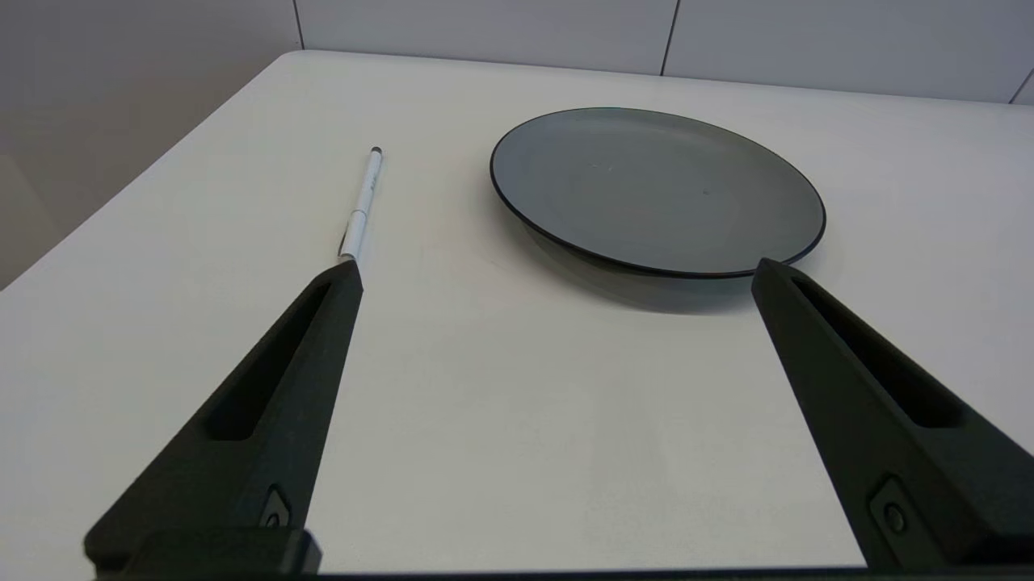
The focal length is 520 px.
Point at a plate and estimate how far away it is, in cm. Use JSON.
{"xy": [656, 189], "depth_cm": 37.7}
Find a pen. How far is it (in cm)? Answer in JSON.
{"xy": [362, 202], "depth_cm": 34.5}
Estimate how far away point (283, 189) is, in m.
0.361
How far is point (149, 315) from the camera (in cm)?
26.4
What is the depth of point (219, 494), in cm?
6.4
